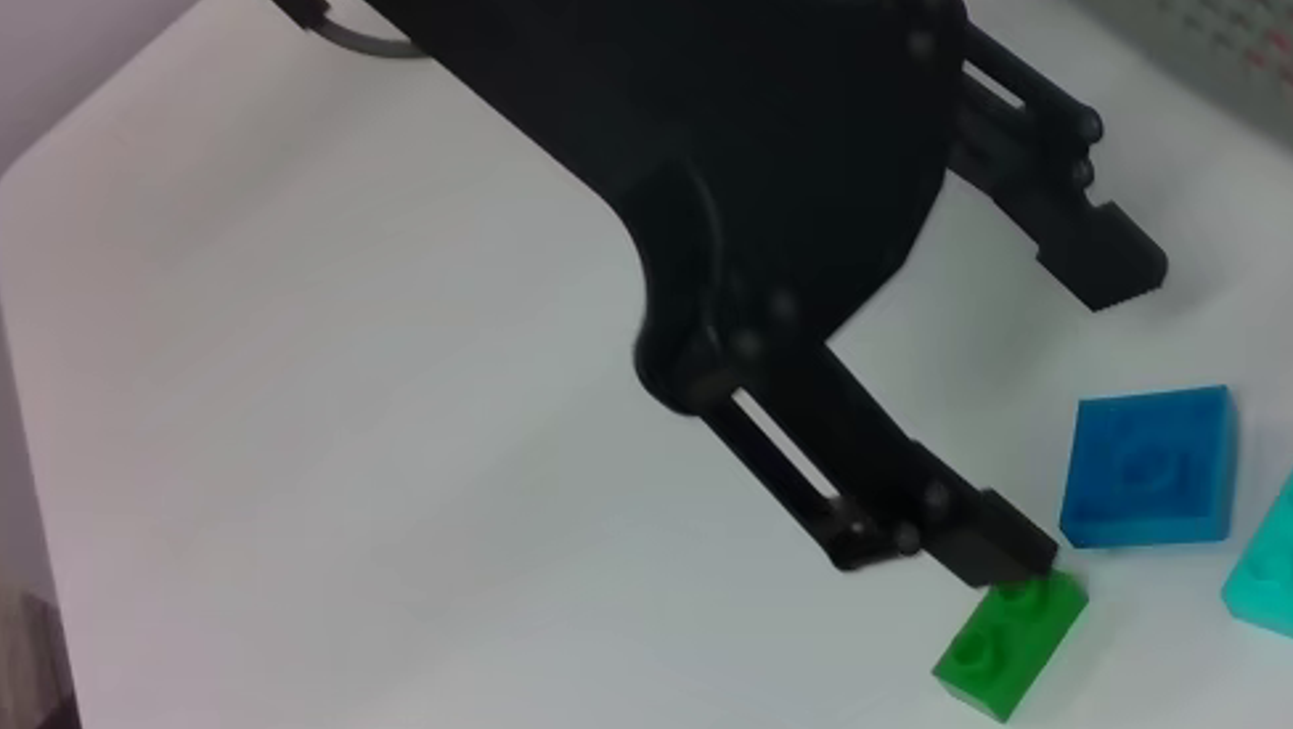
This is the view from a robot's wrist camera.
Measured across, the blue block at pixel (1151, 467) comes to 3.3 cm.
The estimated width of the green block at pixel (1013, 642) is 1.7 cm.
The distance between the lens and the green block at pixel (1013, 642) is 31.6 cm.
The blue block at pixel (1151, 467) is at a depth of 32.2 cm.
The true length of the green block at pixel (1013, 642), not its pixel size, is 3.2 cm.
The distance from the blue block at pixel (1151, 467) to the green block at pixel (1013, 642) is 4.5 cm.
